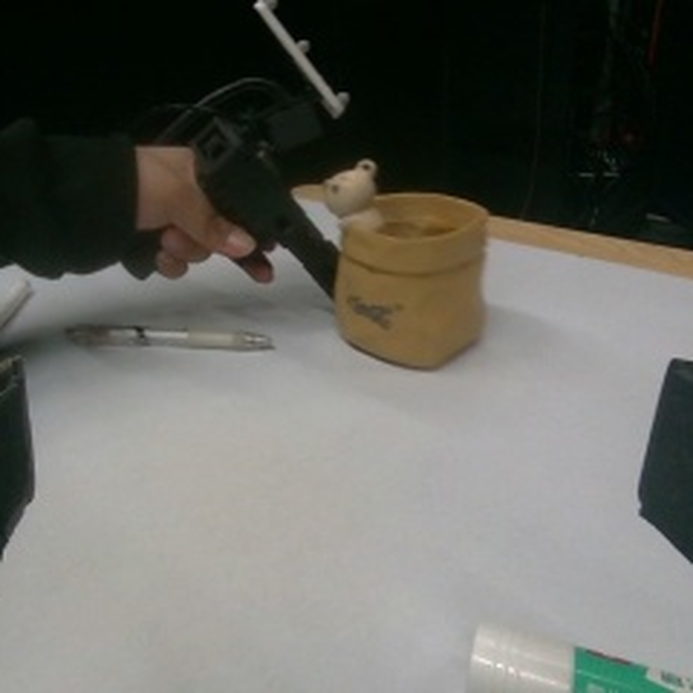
If the photo is flipped horizontally, on which side of the glue stick at x=524, y=662 would the white pen at x=93, y=336 appear: left or right?
Answer: right
A robot ignoring depth compares the image sizes of the glue stick at x=524, y=662 and the white pen at x=93, y=336. Would it underestimate or overestimate the true size of the white pen at x=93, y=336 relative to the glue stick at x=524, y=662?
Answer: underestimate
Starting at the glue stick at x=524, y=662 in the picture, which horizontal direction leads away from the white pen at x=93, y=336, right or left?
Answer: right
If this scene were split into depth-ordered layers for compositing, would the layer for the white pen at x=93, y=336 sit above the layer for the glue stick at x=524, y=662?
Answer: no
